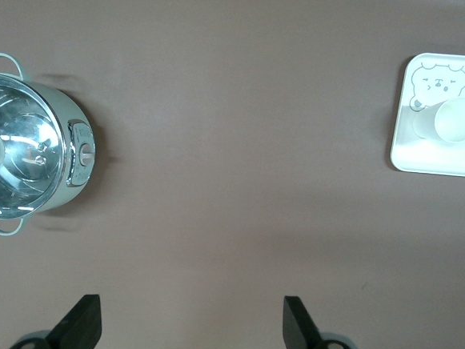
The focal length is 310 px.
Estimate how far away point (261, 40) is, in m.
0.59
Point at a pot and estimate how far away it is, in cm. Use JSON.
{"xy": [25, 143], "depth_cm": 56.3}
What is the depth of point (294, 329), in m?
0.13
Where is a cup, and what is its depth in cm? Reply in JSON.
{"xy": [441, 122], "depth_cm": 55.2}
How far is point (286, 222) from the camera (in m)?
0.64
